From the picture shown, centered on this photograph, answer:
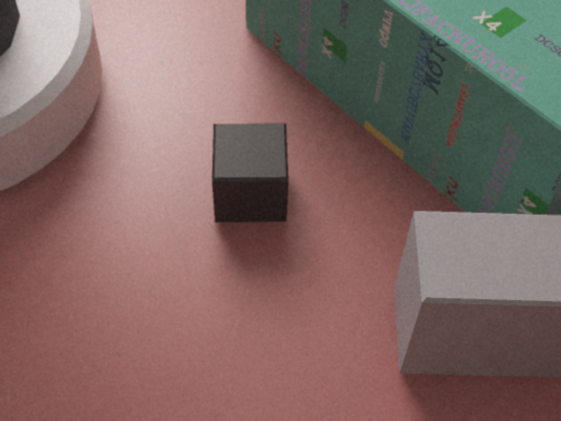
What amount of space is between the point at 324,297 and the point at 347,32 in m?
0.102

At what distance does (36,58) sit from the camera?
32.2 centimetres

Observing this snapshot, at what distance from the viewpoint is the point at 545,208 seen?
28.7 centimetres

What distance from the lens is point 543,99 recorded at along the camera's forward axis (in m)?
0.268

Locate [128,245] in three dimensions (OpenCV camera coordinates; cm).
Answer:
(-5.7, 1.3, 31.5)

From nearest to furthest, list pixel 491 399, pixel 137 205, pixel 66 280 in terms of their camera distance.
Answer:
1. pixel 491 399
2. pixel 66 280
3. pixel 137 205

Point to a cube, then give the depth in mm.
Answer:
(250,173), 301 mm

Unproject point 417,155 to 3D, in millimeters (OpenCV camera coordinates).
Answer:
(54, -22, 331)

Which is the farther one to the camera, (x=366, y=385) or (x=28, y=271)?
(x=28, y=271)

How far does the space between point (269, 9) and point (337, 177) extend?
0.267 ft

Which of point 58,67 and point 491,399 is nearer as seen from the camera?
point 491,399

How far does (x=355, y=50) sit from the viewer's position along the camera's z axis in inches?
12.82

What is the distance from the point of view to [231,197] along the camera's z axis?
12.11 inches

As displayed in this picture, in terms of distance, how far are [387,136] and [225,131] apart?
2.73 inches

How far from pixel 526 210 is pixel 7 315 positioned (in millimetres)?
186

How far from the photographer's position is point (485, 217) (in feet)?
0.864

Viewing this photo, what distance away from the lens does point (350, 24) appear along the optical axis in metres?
0.319

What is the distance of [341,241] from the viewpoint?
318mm
